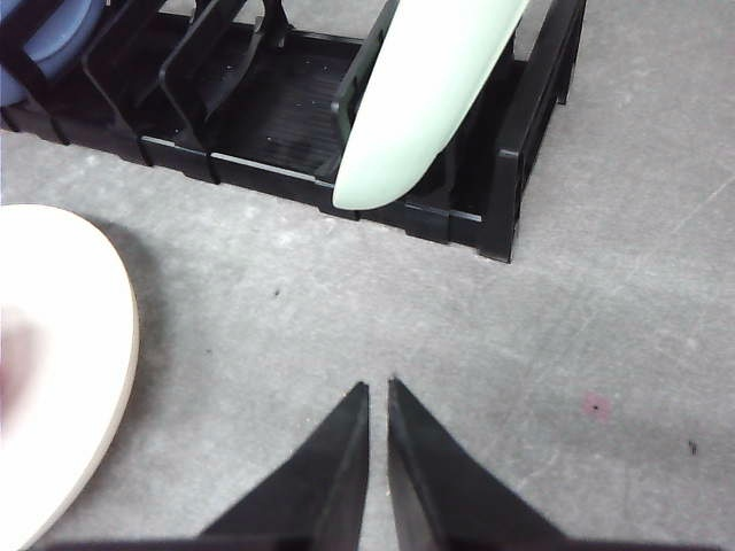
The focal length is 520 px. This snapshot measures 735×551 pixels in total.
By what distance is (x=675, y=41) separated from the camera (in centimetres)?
30.1

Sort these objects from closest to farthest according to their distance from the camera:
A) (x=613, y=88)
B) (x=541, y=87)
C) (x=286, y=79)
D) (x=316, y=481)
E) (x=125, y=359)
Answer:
(x=316, y=481)
(x=541, y=87)
(x=125, y=359)
(x=613, y=88)
(x=286, y=79)

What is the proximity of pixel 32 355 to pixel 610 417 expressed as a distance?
0.285m

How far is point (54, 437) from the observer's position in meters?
0.252

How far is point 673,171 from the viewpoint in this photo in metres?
0.261

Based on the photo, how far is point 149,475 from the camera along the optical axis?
0.236 metres

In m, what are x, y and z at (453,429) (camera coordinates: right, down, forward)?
(0.032, 0.067, 0.222)

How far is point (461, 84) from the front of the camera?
0.149 metres

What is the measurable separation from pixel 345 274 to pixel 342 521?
0.622 feet

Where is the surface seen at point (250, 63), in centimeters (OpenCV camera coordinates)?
(-7.6, -12.7, 31.5)

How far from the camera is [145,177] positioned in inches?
12.74

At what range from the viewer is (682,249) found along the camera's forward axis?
0.793 feet

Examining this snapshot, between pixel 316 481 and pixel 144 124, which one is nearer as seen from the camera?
pixel 316 481

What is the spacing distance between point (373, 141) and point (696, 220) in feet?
0.578

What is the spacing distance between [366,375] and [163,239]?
147mm

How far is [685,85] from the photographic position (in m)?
0.285

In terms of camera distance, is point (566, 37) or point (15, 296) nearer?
point (566, 37)

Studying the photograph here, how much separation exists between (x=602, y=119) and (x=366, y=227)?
0.141 meters

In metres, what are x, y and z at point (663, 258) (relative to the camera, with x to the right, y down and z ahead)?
(0.132, -0.007, 0.241)

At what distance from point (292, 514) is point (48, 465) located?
0.228m

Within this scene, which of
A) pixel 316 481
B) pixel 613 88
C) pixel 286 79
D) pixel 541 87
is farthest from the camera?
pixel 286 79

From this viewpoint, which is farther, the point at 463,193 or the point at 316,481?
the point at 463,193

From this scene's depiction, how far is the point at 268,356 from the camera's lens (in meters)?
0.253
